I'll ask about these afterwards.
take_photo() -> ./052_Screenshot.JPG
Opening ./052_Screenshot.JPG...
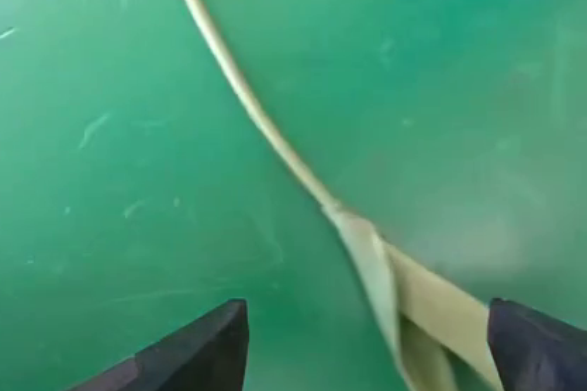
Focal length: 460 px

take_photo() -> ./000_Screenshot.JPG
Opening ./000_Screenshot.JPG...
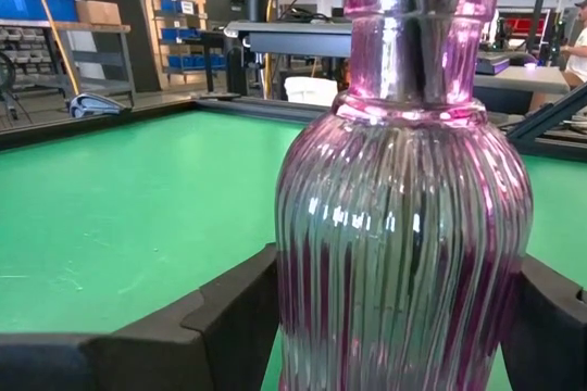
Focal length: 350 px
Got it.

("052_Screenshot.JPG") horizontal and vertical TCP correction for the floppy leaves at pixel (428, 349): right: 21 millimetres, then down: 29 millimetres
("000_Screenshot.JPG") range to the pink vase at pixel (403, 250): 72 millimetres
